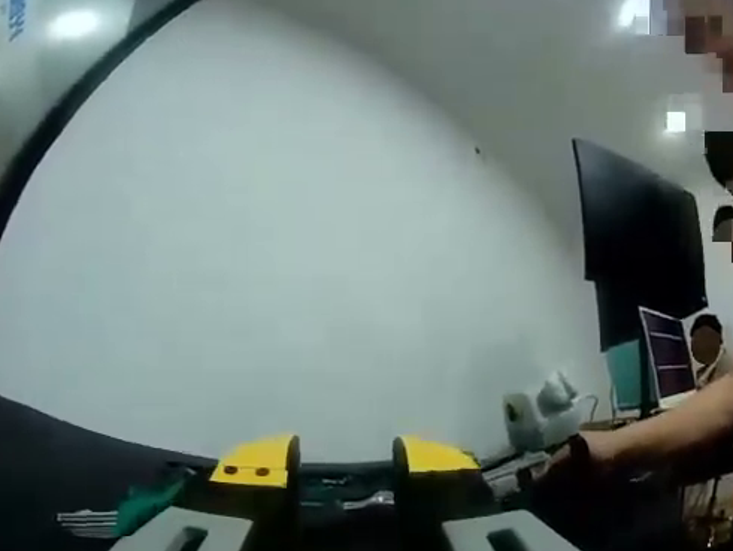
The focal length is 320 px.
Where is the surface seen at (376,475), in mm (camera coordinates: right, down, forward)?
(18, 297, 405)

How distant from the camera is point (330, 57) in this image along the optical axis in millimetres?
1098

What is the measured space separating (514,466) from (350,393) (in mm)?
521

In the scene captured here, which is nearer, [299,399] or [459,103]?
[299,399]

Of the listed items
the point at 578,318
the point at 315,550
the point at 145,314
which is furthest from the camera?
the point at 578,318

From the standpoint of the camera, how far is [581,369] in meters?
1.666

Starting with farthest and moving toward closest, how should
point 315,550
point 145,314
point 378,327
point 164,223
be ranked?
point 378,327, point 164,223, point 145,314, point 315,550

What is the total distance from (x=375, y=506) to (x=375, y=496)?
45 millimetres

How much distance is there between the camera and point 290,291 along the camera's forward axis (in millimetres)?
707

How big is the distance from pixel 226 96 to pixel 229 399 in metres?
0.811

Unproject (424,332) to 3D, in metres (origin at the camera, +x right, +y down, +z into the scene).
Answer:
(0.174, 0.167, 0.920)

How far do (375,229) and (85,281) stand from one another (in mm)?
764

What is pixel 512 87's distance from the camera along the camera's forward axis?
1272 mm

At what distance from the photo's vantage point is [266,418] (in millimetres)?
582

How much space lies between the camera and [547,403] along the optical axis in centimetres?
26.3

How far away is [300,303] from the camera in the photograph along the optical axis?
2.342 ft

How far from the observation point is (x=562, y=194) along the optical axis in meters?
1.791

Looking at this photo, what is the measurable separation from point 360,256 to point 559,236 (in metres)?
1.807

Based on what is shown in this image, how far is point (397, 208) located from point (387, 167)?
16.1 centimetres

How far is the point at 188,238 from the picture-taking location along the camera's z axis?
1.959 ft

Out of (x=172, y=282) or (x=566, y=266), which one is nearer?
(x=172, y=282)

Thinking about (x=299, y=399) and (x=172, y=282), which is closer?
(x=172, y=282)

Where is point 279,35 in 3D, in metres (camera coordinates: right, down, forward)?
(-0.337, -0.983, 0.975)
